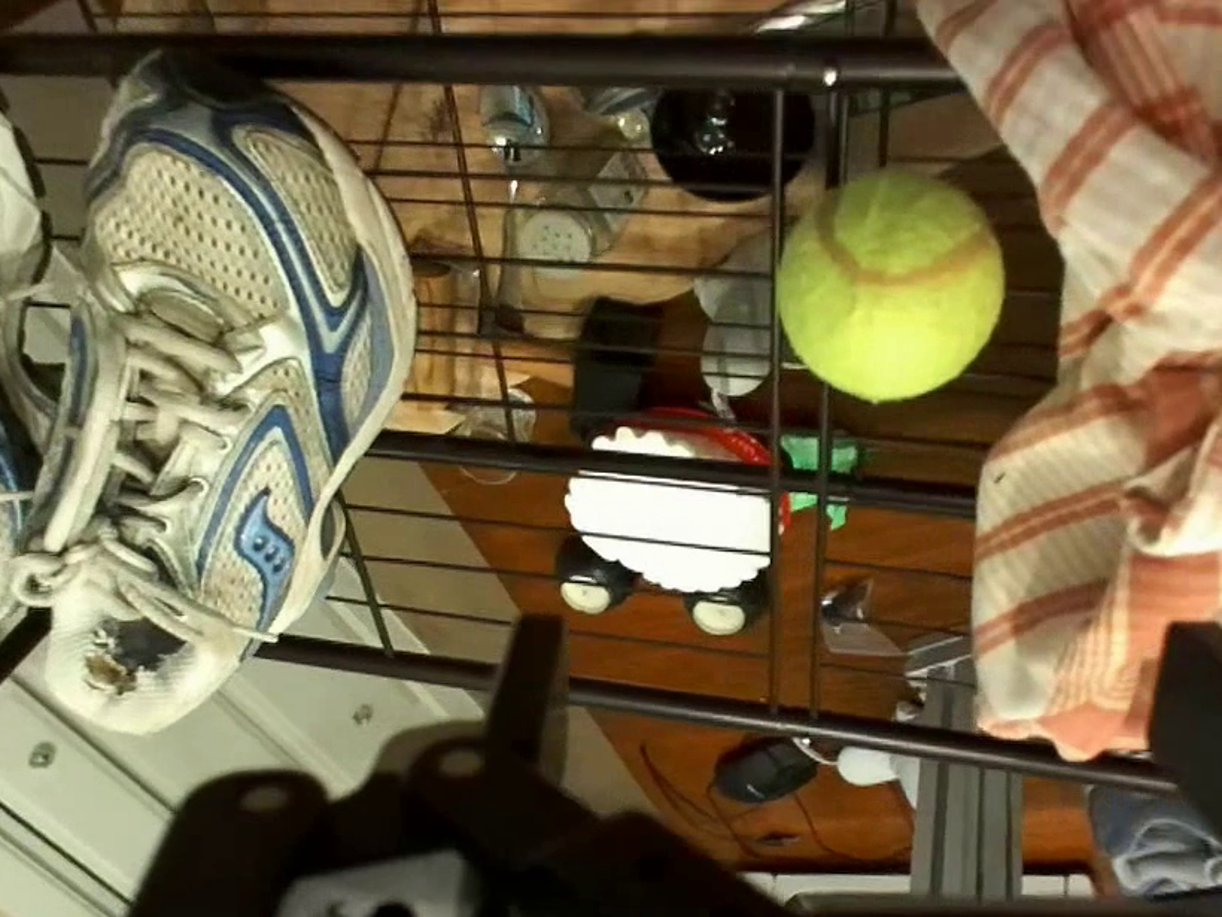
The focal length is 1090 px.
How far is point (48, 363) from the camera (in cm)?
43.6
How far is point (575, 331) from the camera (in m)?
0.741
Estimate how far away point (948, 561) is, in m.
0.802
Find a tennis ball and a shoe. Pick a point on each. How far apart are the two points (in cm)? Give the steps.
Tennis ball: at (888, 281), depth: about 28.6 cm
Shoe: at (246, 307), depth: about 33.6 cm
Gap across the image: about 18.6 cm
Depth gap = 33.6 - 28.6 = 5.0 cm
Straight-line distance = sqrt(gap across the image^2 + depth gap^2) = sqrt(18.6^2 + 5.0^2) = 19.3 cm
